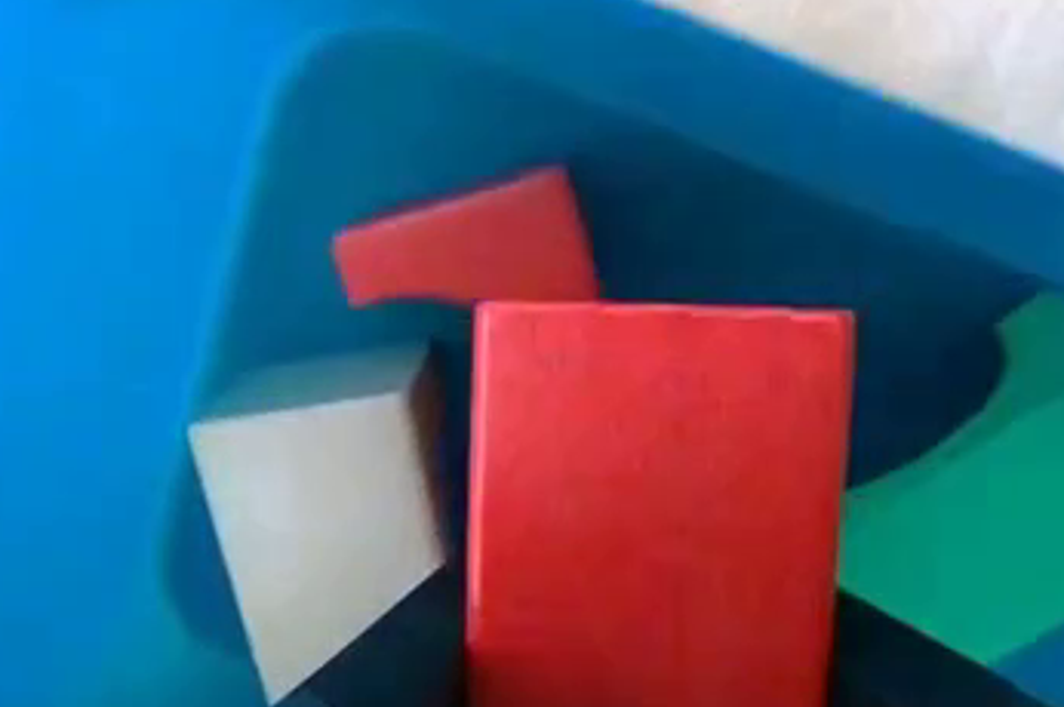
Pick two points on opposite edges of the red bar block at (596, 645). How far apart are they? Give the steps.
Real size: about 2.9 cm
Edges: (467, 641), (830, 653)
Apparent size = sqrt((830 - 467)^2 + (653 - 641)^2) = 363 px
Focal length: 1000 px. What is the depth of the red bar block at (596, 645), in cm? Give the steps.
Distance from the camera = focal length * real size / apparent size = 1000 * 2.9 / 363 = 8.0 cm
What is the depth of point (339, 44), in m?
0.139
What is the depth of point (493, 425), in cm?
7.9
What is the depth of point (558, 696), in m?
0.081
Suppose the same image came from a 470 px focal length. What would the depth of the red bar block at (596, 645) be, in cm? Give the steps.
Distance from the camera = focal length * real size / apparent size = 470 * 2.9 / 363 = 3.8 cm
